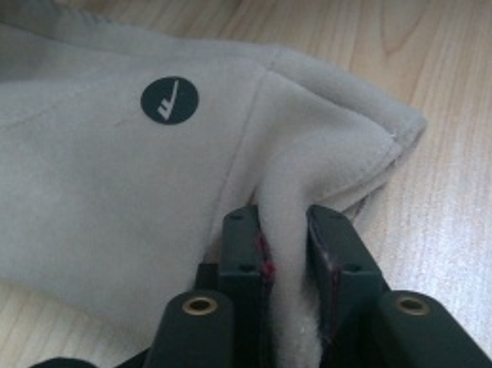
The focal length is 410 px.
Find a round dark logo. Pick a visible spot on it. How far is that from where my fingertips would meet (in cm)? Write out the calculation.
Where the fingertips would meet: at (278, 255), depth ~ 11.4 cm
Round dark logo: at (168, 99), depth ~ 12.9 cm
Ahead = object depth - fingertip depth = 12.9 - 11.4 = 1.5 cm
Right of the fingertips ~ -3.3 cm
Down from the fingertips ~ -4.8 cm
Straight-line distance = sqrt(ahead**2 + right**2 + down**2) = sqrt(1.5**2 + (-3.3)**2 + (-4.8)**2) = 6.0 cm
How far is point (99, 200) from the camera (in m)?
0.117
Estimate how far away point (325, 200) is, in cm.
10.7
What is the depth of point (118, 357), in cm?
9.5
